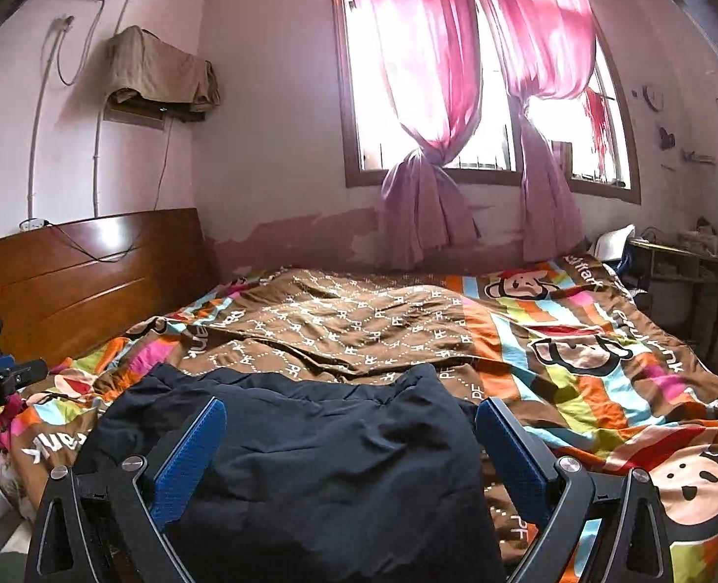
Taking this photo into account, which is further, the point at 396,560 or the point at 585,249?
the point at 585,249

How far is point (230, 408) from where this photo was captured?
31.5 centimetres

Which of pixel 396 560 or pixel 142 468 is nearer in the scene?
pixel 142 468

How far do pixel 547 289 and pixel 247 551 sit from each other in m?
1.279

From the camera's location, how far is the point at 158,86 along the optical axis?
1.029 meters

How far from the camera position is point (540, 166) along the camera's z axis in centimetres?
123.6

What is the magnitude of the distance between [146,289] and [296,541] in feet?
4.478

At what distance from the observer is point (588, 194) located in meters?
1.241

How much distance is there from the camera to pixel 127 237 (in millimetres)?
1051

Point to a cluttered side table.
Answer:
(679, 266)

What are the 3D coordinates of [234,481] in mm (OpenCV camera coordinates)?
(-113, 171, 221)

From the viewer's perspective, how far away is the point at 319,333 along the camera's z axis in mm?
754

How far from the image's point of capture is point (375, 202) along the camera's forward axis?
1.499 metres

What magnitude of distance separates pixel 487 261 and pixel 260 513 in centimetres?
144.5

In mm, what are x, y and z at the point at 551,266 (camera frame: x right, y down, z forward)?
(908, -131, 1231)

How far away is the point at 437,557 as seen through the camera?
14.3 centimetres

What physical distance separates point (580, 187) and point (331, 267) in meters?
1.448

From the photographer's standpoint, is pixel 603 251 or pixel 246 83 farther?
pixel 246 83
